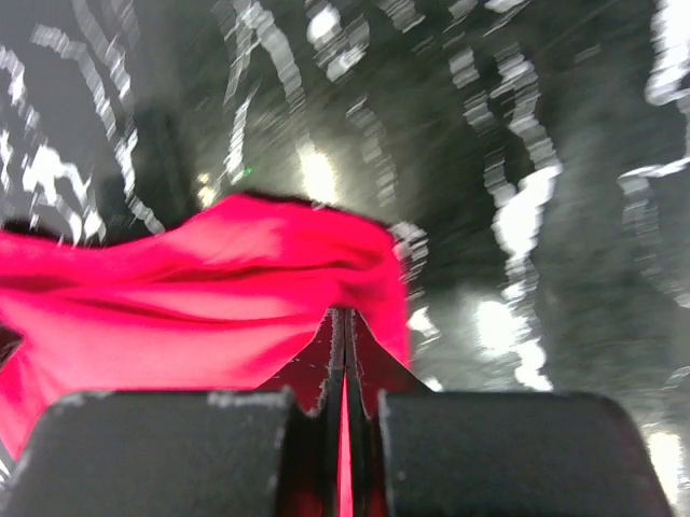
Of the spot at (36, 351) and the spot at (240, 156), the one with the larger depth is the spot at (36, 351).
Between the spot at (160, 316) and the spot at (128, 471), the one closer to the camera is the spot at (128, 471).
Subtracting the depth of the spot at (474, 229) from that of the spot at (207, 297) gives 2.8 centimetres.
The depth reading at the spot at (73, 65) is 15.5 centimetres.
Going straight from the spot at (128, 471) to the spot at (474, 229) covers 12.5 centimetres.
